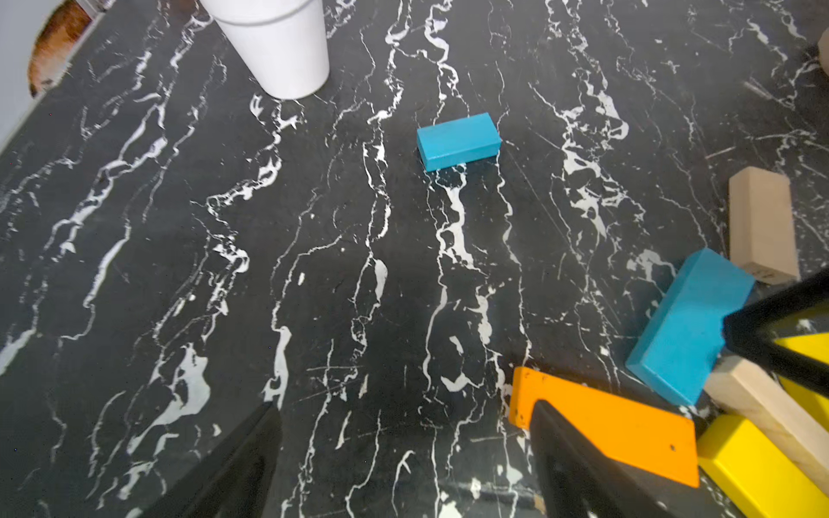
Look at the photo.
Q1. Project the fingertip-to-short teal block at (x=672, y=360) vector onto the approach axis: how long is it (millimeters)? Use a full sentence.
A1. Only counting the approach direction, the short teal block at (x=672, y=360) is forward of the fingertip plane by 49mm.

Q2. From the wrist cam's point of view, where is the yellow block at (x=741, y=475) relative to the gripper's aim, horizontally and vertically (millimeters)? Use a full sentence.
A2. The alignment correction needed for the yellow block at (x=741, y=475) in the gripper's frame is 155mm to the right and 59mm down.

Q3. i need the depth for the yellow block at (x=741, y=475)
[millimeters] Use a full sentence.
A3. From where the picture was taken, the yellow block at (x=741, y=475) is about 134mm away.

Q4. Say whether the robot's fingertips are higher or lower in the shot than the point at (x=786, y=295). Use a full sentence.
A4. In the shot, the robot's fingertips appear lower than the point at (x=786, y=295).

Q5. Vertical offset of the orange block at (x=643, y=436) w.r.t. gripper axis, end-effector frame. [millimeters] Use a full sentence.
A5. According to the wrist camera, the orange block at (x=643, y=436) sits relative to the claw's center line at 51mm down.

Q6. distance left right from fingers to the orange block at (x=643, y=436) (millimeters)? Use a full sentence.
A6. Centering the tool tip on the orange block at (x=643, y=436) calls for a sideways translation of 116mm to the right.

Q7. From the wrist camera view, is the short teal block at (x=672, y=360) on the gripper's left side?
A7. No

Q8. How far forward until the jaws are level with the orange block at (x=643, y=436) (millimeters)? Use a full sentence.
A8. The approach depth from the fingertips to the orange block at (x=643, y=436) is about 26mm.

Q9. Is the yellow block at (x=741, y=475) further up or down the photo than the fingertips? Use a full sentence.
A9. The yellow block at (x=741, y=475) is further down in the photo.

